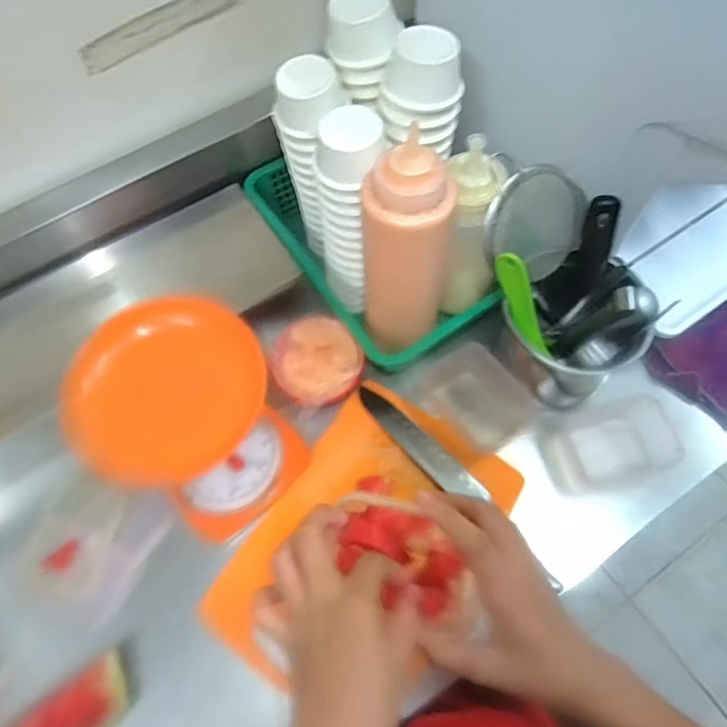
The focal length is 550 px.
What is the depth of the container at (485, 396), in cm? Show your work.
Endpoints: (437, 361), (516, 437)
Physical size ≈ 11.6 cm
Size in the image = √((516 - 437)² + (437 - 361)²) = 110 px
Distance = focal length · physical size / size in the image = 550 · 11.6 / 110 = 58.0 cm
